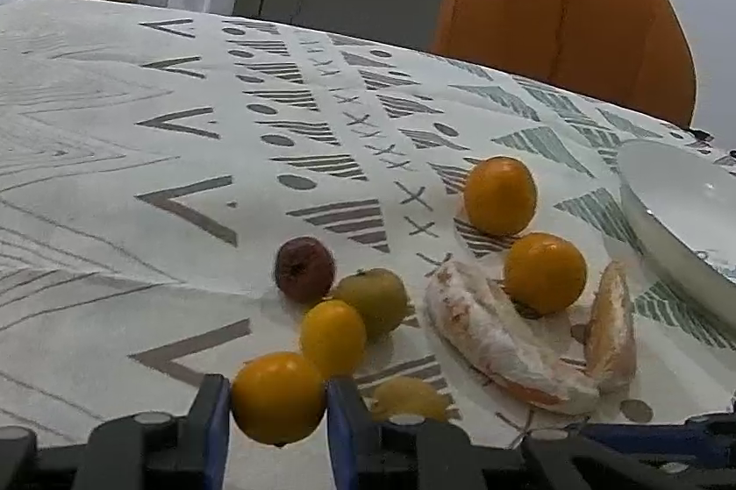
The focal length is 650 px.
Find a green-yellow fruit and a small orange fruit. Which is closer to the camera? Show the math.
Green-yellow fruit: pixel (377, 293), depth ≈ 23.2 cm
Small orange fruit: pixel (499, 190), depth ≈ 30.8 cm
Comparison: 23.2 < 30.8
Closer: green-yellow fruit
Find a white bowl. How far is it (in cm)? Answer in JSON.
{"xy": [724, 241], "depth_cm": 38.4}
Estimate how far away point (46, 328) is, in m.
0.206
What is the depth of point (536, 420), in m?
0.224
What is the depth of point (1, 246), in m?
0.232
